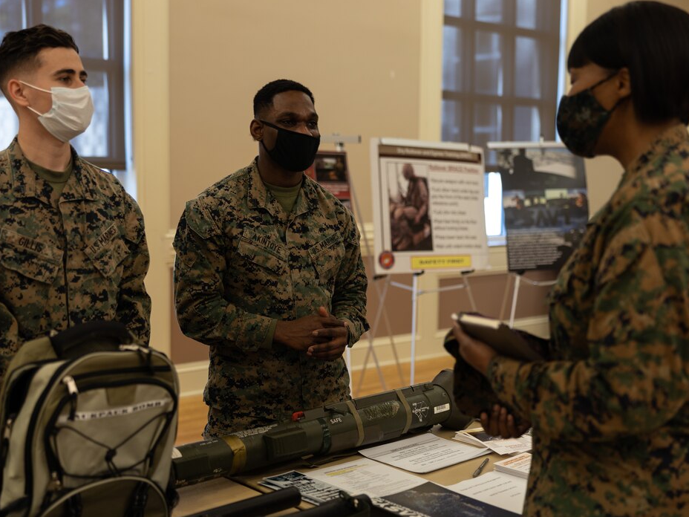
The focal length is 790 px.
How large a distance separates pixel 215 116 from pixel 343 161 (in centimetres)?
98

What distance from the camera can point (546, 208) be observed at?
5.85 meters

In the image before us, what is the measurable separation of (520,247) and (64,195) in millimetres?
4396

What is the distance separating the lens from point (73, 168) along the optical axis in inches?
71.9

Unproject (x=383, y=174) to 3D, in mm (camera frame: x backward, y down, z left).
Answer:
(-4477, -474, -221)

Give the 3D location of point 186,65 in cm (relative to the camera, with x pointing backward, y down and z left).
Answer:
(-480, -118, 97)

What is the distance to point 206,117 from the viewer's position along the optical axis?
194 inches

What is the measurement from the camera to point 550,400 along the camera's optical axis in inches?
40.4

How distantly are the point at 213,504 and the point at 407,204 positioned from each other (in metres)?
3.26

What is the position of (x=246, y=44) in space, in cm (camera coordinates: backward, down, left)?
(-503, -137, 63)

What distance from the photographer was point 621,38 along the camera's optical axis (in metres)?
1.06

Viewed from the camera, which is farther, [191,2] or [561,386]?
[191,2]

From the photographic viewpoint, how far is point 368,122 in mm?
5700

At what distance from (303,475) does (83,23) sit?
144 inches

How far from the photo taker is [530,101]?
6932 millimetres

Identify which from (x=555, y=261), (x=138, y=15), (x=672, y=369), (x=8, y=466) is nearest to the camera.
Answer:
(x=672, y=369)

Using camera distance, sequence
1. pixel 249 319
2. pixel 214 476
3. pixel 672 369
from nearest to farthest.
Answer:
pixel 672 369 < pixel 214 476 < pixel 249 319

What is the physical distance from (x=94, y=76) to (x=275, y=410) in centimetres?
315

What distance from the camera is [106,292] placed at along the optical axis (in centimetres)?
180

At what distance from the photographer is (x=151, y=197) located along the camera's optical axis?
15.5 feet

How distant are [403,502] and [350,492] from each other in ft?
0.35

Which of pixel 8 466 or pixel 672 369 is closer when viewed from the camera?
pixel 672 369
